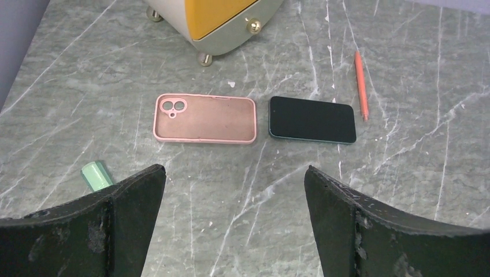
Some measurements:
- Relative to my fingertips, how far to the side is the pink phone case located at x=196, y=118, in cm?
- 6.9 centimeters left.
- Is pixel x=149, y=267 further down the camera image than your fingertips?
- Yes.
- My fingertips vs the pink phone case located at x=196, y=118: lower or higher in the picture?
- Lower.
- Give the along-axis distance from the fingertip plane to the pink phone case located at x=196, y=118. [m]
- Around 0.186 meters.
